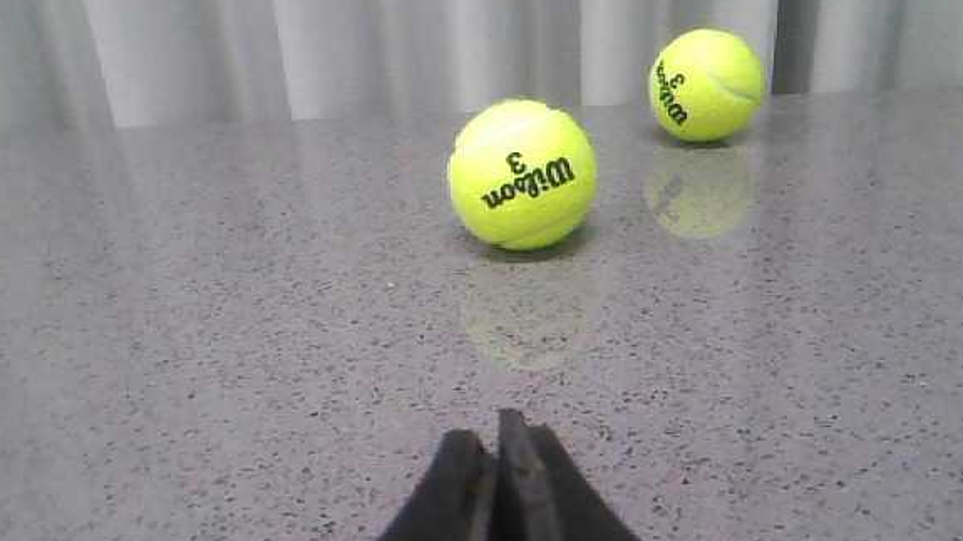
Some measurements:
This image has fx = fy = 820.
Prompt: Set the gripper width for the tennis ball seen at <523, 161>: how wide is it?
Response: about 6 centimetres

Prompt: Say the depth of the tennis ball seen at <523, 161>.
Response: about 33 centimetres

